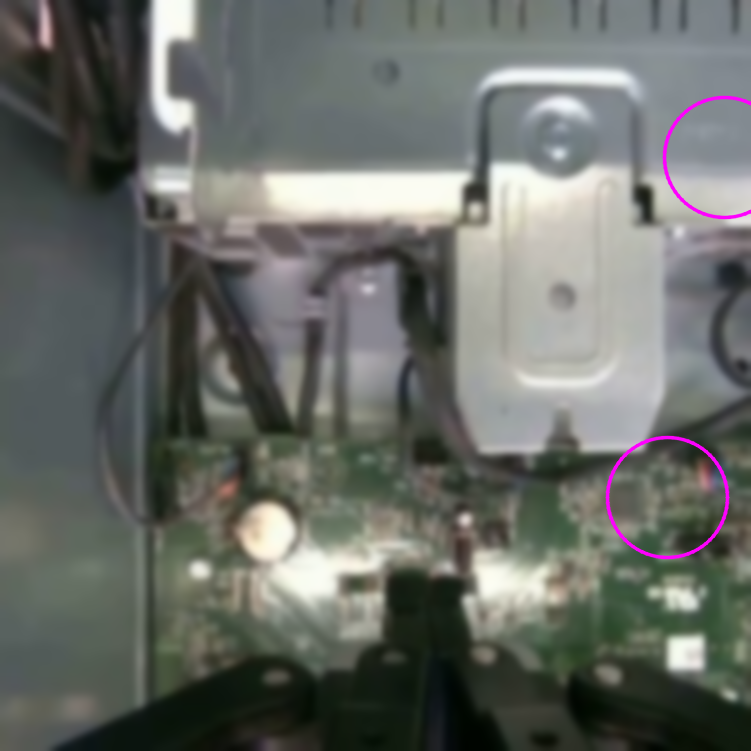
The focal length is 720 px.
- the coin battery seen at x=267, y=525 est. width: 2.1 centimeters
